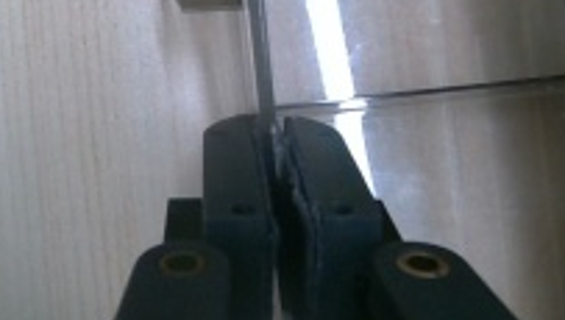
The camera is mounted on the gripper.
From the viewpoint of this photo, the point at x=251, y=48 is 11.5 centimetres away.
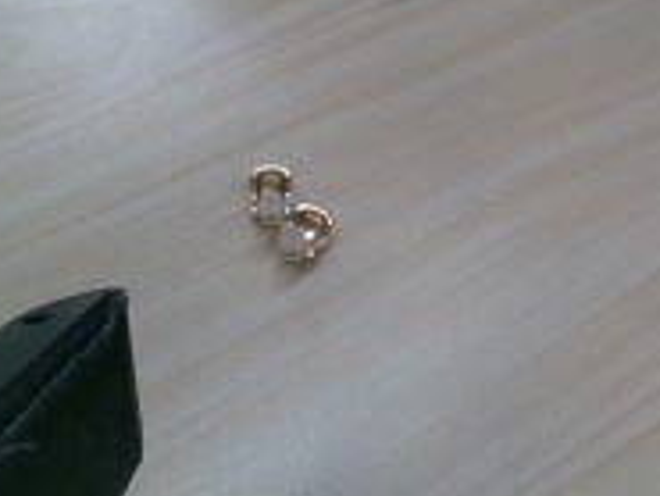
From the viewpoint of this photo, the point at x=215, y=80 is 20.8 centimetres away.
